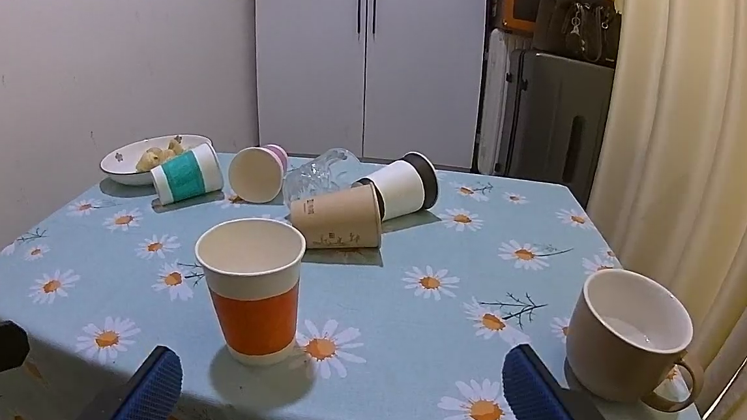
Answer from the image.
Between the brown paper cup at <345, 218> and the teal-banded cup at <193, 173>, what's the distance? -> 24 cm.
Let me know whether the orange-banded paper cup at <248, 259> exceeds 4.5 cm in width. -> Yes.
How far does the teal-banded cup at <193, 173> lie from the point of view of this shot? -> 51 cm.
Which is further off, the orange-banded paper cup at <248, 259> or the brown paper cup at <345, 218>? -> The brown paper cup.
